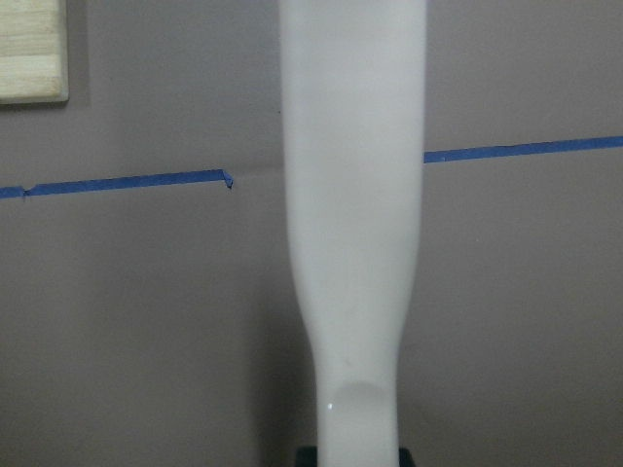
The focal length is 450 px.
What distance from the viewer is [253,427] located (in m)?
0.410

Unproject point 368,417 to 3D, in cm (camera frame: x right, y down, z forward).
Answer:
(2.5, 8.2, 19.9)

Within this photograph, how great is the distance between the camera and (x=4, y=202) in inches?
15.87

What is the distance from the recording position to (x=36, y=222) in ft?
1.326

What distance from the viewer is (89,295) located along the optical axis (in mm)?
406

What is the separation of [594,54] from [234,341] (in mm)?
424

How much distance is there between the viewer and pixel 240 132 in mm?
408

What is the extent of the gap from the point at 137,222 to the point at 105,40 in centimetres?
16.7

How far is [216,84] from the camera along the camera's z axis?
0.407 m

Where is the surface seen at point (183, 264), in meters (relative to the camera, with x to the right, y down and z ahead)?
(-0.117, 0.029, 0.408)

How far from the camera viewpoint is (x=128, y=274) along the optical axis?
407mm

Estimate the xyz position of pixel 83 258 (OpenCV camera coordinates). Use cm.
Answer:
(-20.7, 2.4, 40.6)

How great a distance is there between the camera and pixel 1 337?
0.404m

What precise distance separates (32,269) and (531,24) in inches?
19.95

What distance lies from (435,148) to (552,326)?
19.7cm

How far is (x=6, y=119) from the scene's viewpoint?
40.3 centimetres

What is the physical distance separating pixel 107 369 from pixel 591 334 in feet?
1.460

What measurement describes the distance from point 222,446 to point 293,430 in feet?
0.217
